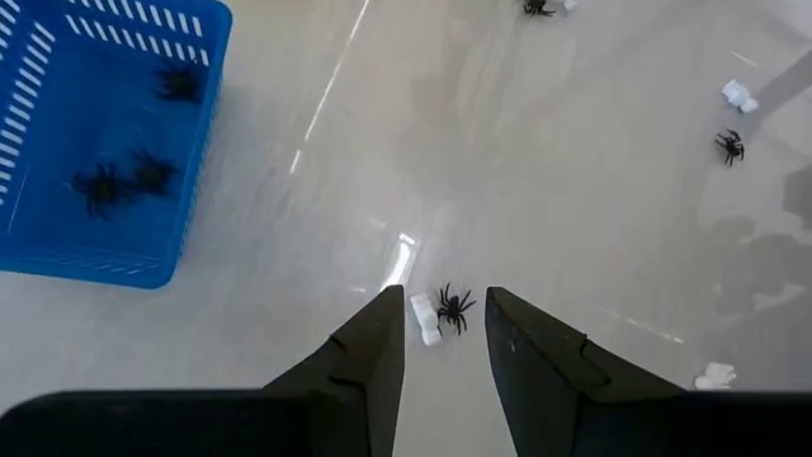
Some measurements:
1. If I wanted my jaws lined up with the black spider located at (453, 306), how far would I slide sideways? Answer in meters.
right 0.020m
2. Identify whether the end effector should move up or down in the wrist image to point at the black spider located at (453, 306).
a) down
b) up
a
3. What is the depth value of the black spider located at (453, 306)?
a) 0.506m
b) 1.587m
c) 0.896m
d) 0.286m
d
